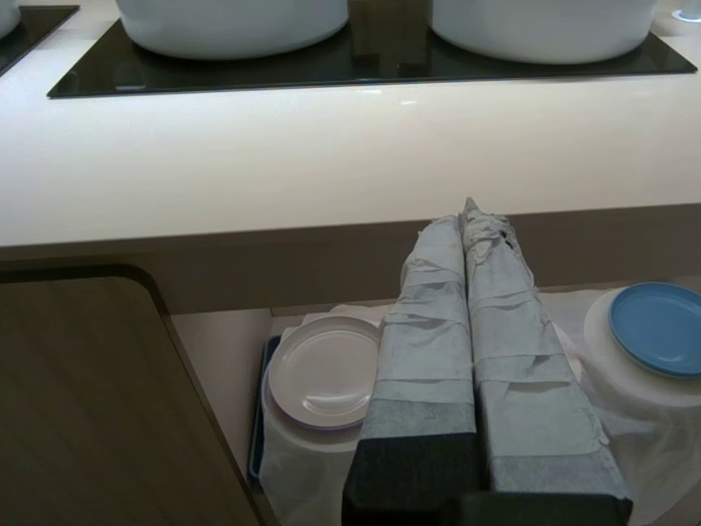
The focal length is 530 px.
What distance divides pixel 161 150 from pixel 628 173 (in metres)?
0.449

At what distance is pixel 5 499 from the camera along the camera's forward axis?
0.707m

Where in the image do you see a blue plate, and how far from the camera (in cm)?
[672,329], 80.3 cm

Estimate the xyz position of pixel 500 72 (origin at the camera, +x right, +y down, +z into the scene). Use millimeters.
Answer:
(188, -237, 634)

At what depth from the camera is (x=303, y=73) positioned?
66.1 centimetres

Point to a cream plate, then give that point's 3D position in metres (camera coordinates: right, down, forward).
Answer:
[326,370], at (-0.034, 0.166, 0.820)

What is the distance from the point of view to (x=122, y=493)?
71.4 cm

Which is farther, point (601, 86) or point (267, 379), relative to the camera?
point (267, 379)

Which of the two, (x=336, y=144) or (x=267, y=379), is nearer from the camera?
(x=336, y=144)

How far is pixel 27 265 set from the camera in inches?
18.49

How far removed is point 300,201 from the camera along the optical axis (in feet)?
1.508

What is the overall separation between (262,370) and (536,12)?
640 mm

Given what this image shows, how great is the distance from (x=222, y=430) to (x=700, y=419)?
68.0 centimetres

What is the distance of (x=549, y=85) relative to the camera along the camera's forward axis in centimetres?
60.1

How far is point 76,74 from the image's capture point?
2.260 ft

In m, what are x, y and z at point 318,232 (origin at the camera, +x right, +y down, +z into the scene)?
(-0.024, -0.025, 0.436)

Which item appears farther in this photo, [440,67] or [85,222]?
[440,67]

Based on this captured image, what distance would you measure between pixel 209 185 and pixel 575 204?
0.321 metres

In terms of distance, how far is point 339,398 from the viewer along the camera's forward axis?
0.787 meters
